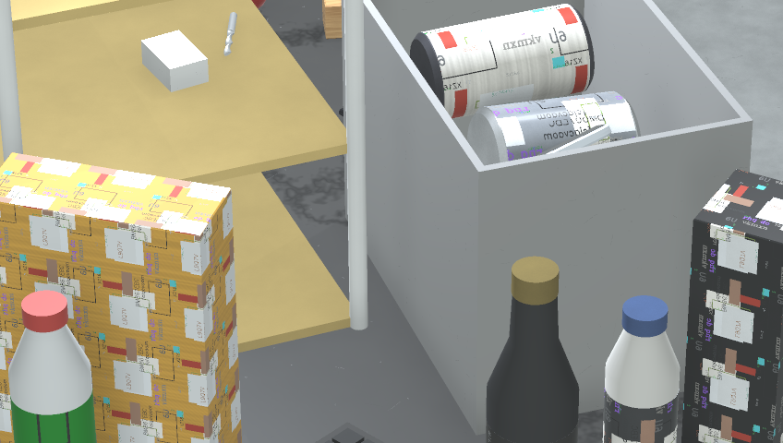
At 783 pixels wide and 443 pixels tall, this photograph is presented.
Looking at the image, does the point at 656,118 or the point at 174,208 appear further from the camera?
the point at 656,118

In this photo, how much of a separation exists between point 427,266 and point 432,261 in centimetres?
1.7

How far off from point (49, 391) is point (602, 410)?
0.419 m

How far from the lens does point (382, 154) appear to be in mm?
2344

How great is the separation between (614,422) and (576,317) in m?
0.114

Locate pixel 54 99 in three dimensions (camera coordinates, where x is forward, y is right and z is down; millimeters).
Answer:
(2324, -246, -90)

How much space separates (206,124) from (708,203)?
0.390 m

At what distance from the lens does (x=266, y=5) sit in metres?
2.767

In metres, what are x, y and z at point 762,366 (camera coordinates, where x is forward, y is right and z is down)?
(2.139, 0.250, 0.098)

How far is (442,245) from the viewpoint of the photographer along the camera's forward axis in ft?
7.337

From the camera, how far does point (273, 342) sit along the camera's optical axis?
7.666 feet

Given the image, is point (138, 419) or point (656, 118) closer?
point (138, 419)

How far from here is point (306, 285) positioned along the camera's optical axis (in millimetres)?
2388

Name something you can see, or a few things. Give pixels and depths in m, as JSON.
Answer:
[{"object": "can", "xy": [506, 59], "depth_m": 2.279}]

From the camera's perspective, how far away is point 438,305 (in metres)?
2.275

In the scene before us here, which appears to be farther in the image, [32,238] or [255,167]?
[255,167]

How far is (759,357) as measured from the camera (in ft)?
7.009

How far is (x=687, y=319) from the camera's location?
2.250m
